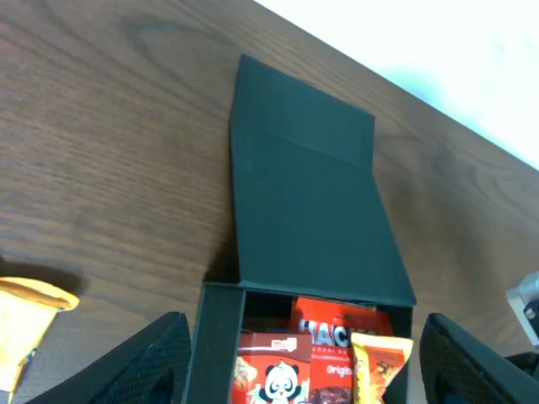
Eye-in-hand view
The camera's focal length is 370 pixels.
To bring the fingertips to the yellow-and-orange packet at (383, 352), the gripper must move 7.6 cm to the right, 20.3 cm down and 17.3 cm forward.
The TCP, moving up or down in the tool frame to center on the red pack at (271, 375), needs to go 16.5 cm down.
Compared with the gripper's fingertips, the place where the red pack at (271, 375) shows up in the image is lower.
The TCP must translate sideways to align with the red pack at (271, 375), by 2.3 cm to the left.
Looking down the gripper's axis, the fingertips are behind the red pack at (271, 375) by 11.8 cm.
